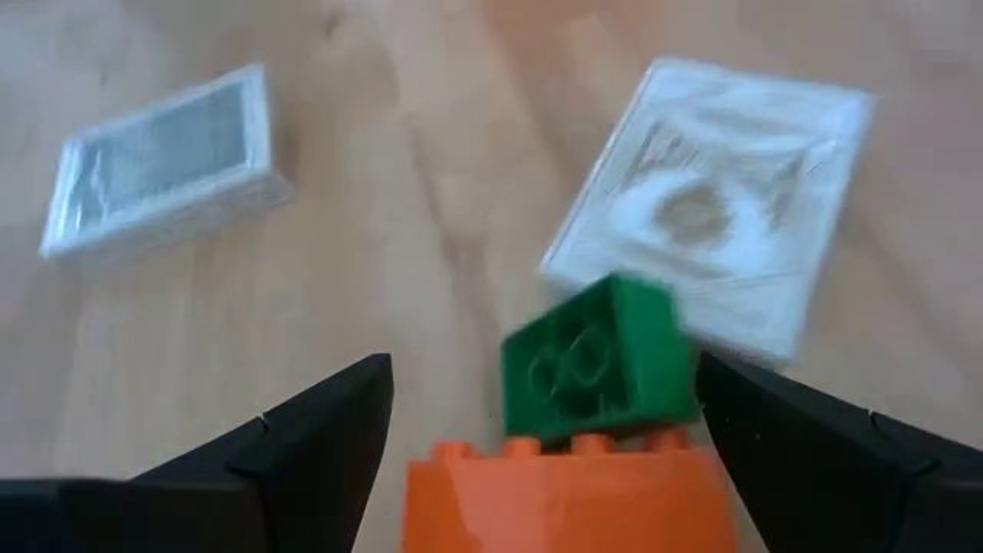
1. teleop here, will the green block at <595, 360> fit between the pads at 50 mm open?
yes
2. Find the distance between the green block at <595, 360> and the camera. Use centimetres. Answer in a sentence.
Looking through the camera, the green block at <595, 360> is about 11.3 cm away.
